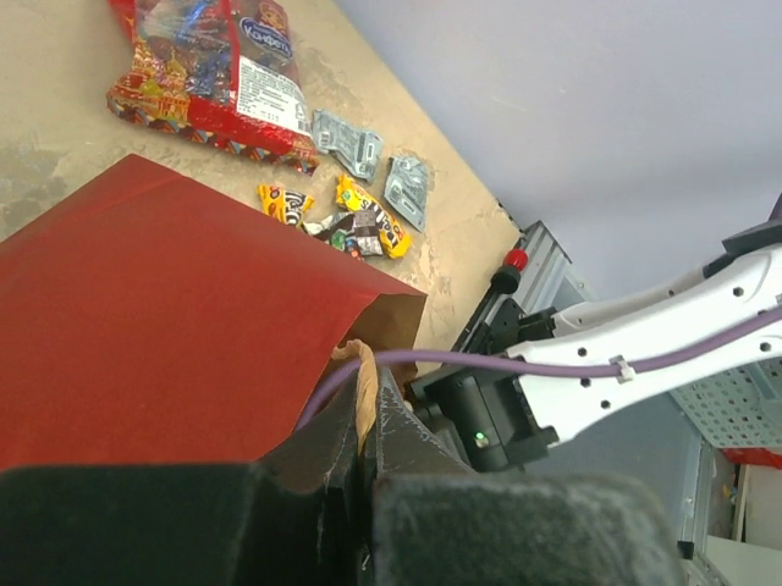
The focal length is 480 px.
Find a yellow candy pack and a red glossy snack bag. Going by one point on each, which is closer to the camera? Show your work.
Yellow candy pack: pixel (351, 195), depth ~ 57.2 cm
Red glossy snack bag: pixel (213, 78), depth ~ 46.2 cm
Comparison: 46.2 < 57.2
Closer to the camera: red glossy snack bag
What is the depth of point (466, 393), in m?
0.302
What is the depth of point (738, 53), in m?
0.555
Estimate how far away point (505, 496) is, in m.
0.032
